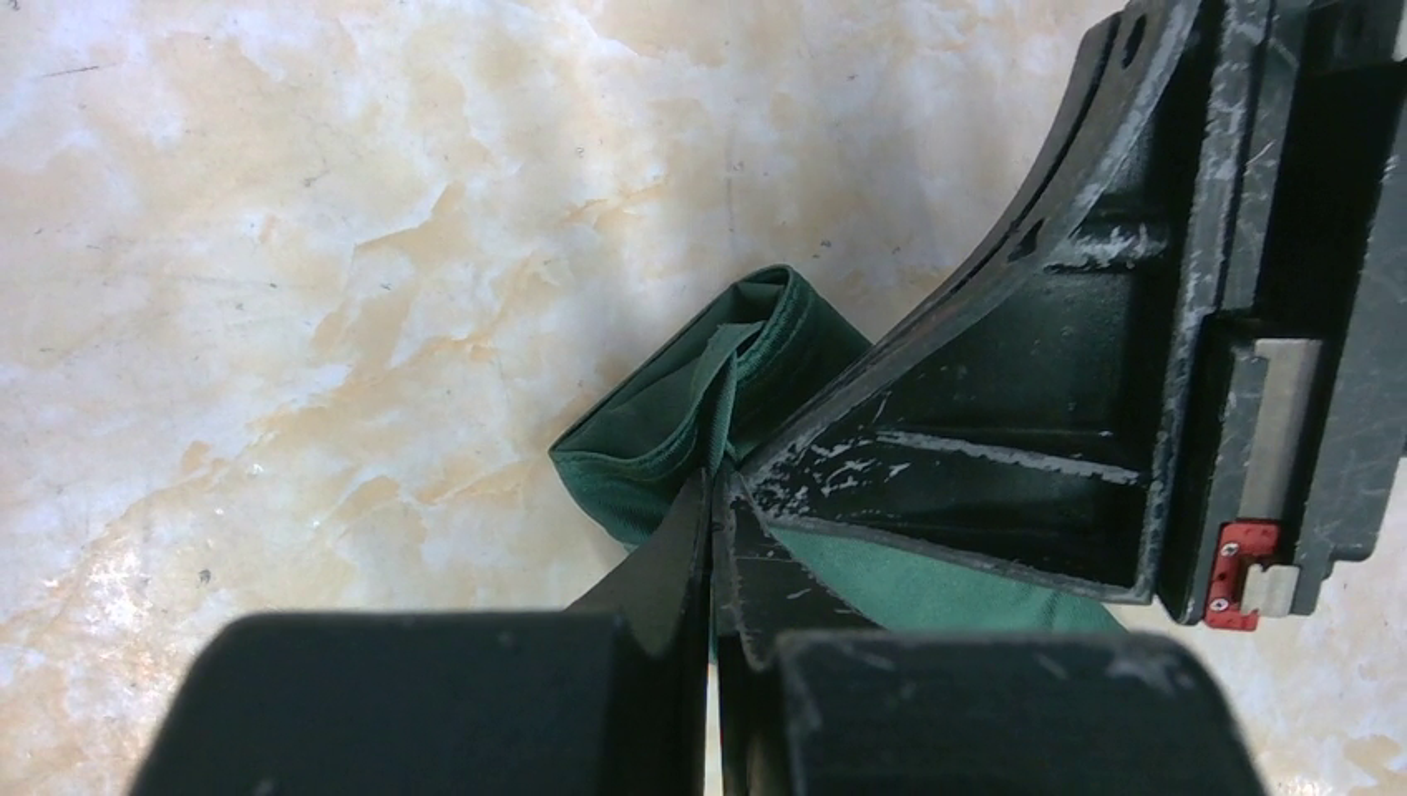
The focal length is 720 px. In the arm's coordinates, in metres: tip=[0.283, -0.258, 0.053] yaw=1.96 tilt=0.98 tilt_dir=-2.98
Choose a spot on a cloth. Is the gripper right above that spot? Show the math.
Cloth: pixel (769, 340)
Where the gripper would land: (669, 483)
Error right in the picture ≈ 0.015 m
Error up in the picture ≈ 0.033 m
Picture right, in the arm's axes = (cos(yaw), sin(yaw)) = (cos(1.96), sin(1.96)) = (-0.379, 0.925)
Picture up, in the arm's axes = (-sin(yaw), cos(yaw)) = (-0.925, -0.379)
Move = error right · picture right + error up · picture up = 0.015 · (-0.379, 0.925) + 0.033 · (-0.925, -0.379) = (-0.036, 0.001) m
New position = tip + move = (0.283, -0.258) + (-0.036, 0.001) = (0.247, -0.257) m
Distance to move = √((-0.036)² + 0.001²) = 0.036 m
Lined up (within 0.02 m)? 0.036 ≥ 0.02, so no
